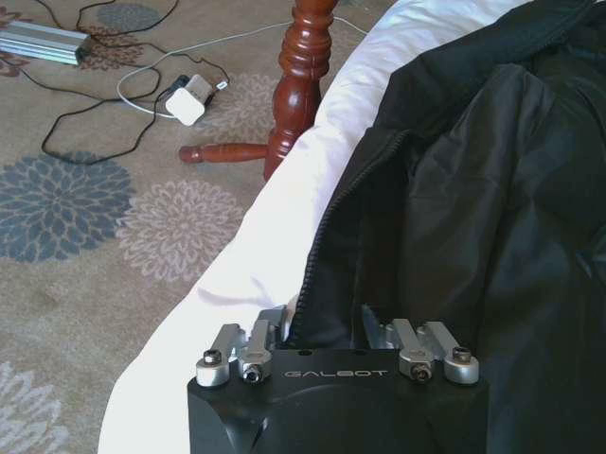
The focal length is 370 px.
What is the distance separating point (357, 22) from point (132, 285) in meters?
1.736

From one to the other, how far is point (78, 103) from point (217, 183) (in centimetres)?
56.8

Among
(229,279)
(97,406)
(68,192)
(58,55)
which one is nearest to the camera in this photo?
(229,279)

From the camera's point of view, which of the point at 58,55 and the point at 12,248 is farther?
the point at 58,55

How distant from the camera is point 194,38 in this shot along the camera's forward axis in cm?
153.9

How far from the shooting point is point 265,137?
124.2cm

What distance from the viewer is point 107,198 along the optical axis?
99.6cm

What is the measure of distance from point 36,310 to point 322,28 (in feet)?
2.715

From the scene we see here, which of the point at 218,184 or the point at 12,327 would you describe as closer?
the point at 12,327

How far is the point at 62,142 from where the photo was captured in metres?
1.087

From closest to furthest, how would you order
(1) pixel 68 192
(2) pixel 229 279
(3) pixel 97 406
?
(2) pixel 229 279
(3) pixel 97 406
(1) pixel 68 192

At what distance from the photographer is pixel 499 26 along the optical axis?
0.386m

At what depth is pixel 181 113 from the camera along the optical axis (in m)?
1.167

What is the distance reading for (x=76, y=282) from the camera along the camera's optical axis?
84.7 cm

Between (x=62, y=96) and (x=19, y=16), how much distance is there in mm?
538

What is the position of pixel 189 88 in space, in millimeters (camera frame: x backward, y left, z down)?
(-1178, 364, -457)

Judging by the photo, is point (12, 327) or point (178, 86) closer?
point (12, 327)

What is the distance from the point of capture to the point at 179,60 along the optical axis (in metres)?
1.428

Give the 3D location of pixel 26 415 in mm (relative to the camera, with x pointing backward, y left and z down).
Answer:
(-687, 517, 341)

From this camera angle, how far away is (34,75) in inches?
48.85

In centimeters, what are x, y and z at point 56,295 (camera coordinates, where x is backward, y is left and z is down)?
(-82.4, 55.3, 14.1)

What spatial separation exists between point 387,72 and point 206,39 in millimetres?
1395
